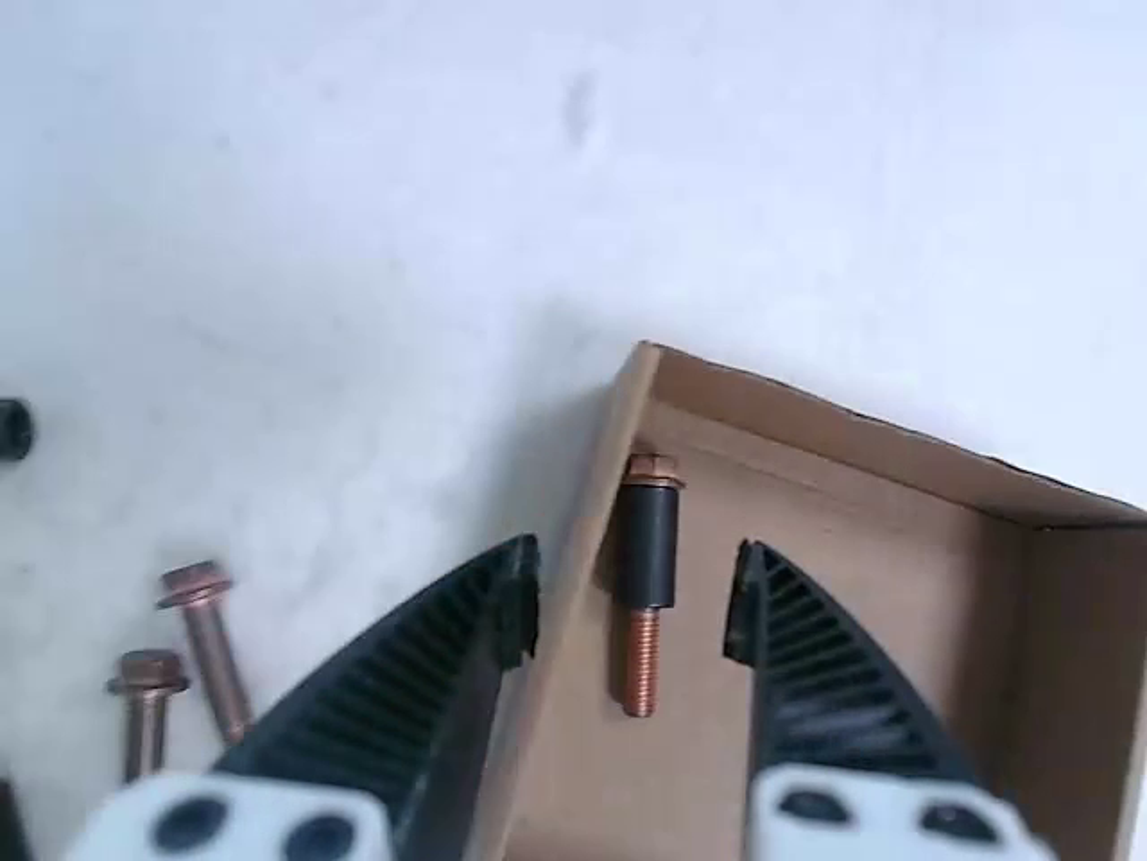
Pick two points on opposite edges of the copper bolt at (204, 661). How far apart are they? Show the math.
True size ≈ 4.1 cm
Opposite edges: (190, 566), (213, 716)
Size in the image = √((213 - 190)² + (716 - 566)²) = 152 px
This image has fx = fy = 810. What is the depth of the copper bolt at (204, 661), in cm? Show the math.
Depth = focal length × true size / size in the image = 810 × 4.1 / 152 = 21.8 cm
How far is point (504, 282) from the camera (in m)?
0.246
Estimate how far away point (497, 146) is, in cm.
24.9
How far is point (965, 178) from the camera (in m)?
0.269
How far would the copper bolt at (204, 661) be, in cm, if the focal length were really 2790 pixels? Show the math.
Depth = focal length × true size / size in the image = 2790 × 4.1 / 152 = 75.3 cm
